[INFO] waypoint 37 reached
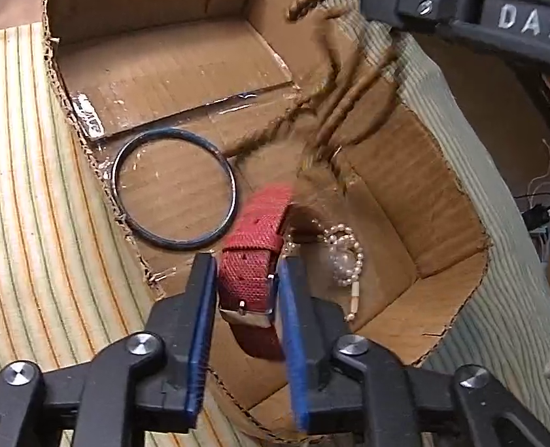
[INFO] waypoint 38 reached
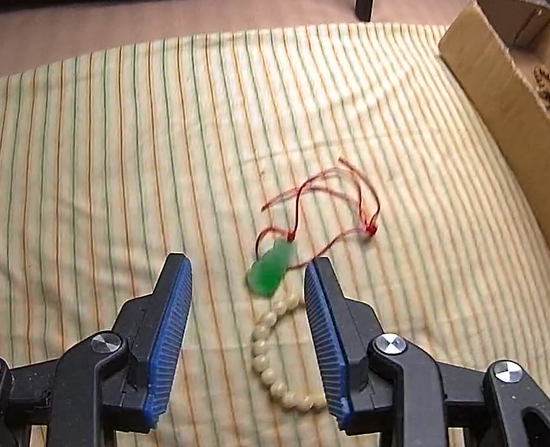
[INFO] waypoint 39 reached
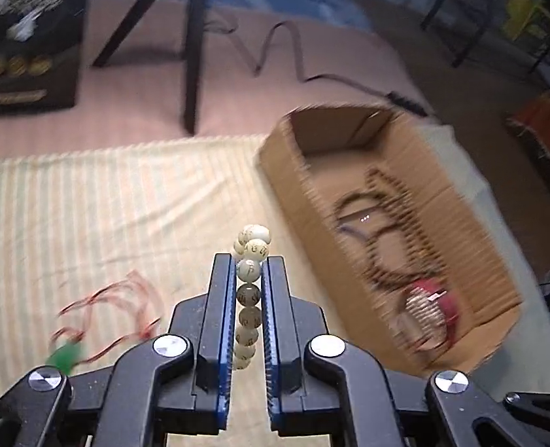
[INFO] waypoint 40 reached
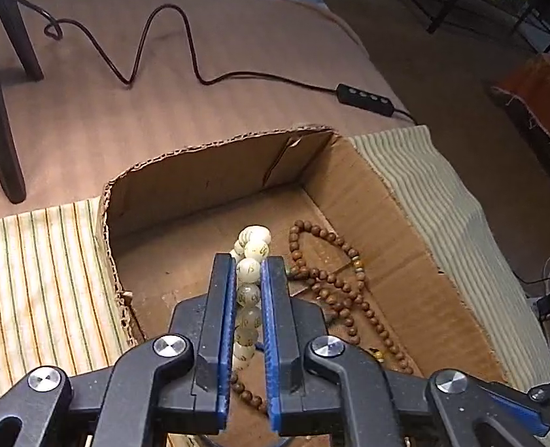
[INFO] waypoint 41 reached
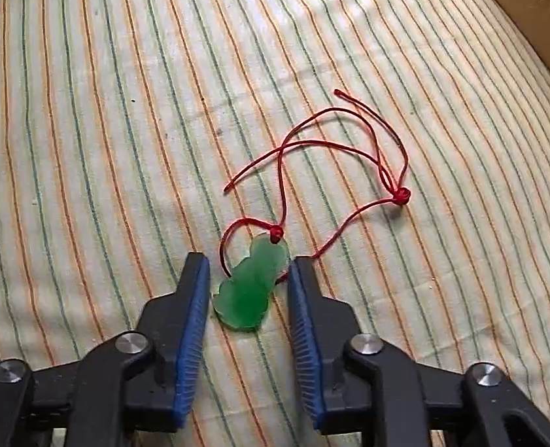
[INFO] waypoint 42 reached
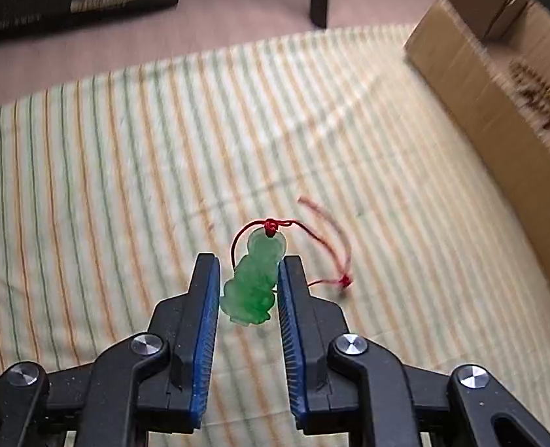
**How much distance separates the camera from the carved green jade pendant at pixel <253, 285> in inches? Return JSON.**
{"value_in": 5}

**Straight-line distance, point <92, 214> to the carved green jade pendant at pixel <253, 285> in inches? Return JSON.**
{"value_in": 4}

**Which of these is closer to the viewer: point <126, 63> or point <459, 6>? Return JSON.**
{"value": "point <126, 63>"}

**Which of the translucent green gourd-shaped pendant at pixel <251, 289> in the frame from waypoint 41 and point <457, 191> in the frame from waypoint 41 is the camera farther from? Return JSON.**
{"value": "point <457, 191> in the frame from waypoint 41"}

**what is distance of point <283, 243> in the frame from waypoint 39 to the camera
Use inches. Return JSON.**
{"value_in": 13}

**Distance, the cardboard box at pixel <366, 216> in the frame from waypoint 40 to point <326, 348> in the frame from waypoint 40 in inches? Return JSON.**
{"value_in": 8}

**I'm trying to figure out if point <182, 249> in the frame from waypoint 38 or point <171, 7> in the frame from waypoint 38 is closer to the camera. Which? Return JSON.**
{"value": "point <182, 249> in the frame from waypoint 38"}

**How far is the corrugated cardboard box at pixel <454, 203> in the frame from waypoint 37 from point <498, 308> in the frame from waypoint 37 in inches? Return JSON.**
{"value_in": 5}

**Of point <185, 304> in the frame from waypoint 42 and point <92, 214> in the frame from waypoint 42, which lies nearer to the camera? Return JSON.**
{"value": "point <185, 304> in the frame from waypoint 42"}

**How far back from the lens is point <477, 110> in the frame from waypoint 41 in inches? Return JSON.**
{"value_in": 6}

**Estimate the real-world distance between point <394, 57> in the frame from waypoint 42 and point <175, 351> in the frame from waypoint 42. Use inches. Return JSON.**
{"value_in": 11}

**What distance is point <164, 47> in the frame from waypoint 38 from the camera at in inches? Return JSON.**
{"value_in": 9}

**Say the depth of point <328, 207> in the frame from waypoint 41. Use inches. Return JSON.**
{"value_in": 5}

